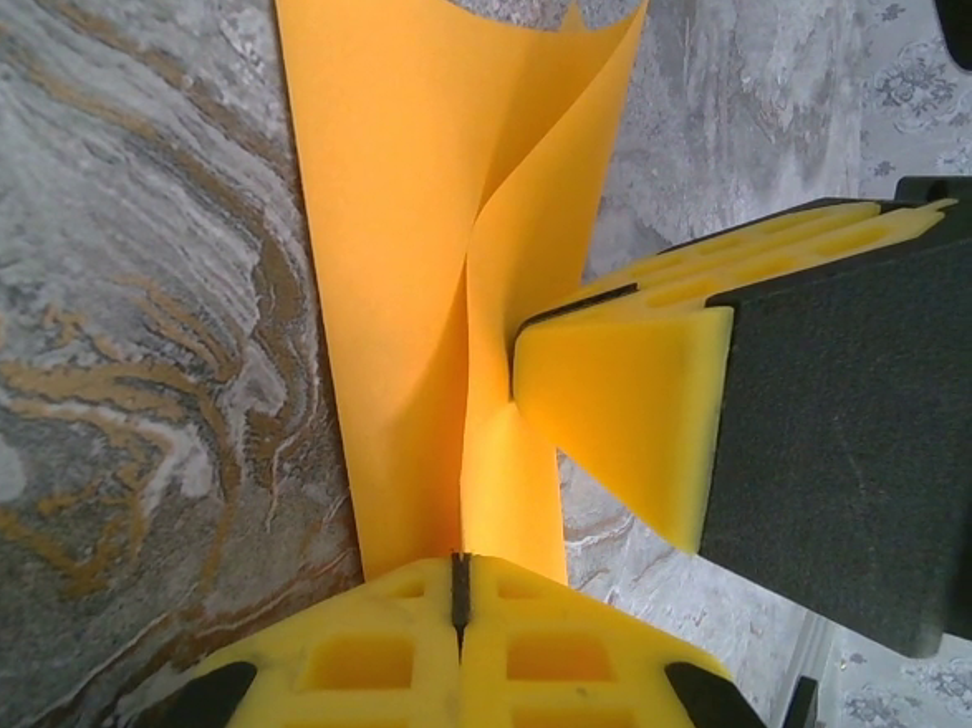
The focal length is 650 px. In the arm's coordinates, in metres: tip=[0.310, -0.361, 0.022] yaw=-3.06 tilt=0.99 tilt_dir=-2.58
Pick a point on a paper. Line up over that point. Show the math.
Paper: at (411, 252)
Spot straight below the gripper: (417, 582)
Offset right in the picture ≈ -0.003 m
Offset up in the picture ≈ 0.049 m
Picture right, in the arm's axes = (cos(yaw), sin(yaw)) = (cos(-3.06), sin(-3.06)) = (-0.997, -0.082)
Picture up, in the arm's axes = (-sin(yaw), cos(yaw)) = (0.082, -0.997)
Move = offset right × picture right + offset up × picture up = -0.003 × (-0.997, -0.082) + 0.049 × (0.082, -0.997) = (0.007, -0.049) m
Target = tip + move = (0.310, -0.361) + (0.007, -0.049) = (0.317, -0.410) m
Distance to move = √(0.007² + (-0.049)²) = 0.049 m
Lined up before the move (within 0.02 m)? 0.049 ≥ 0.02, so no
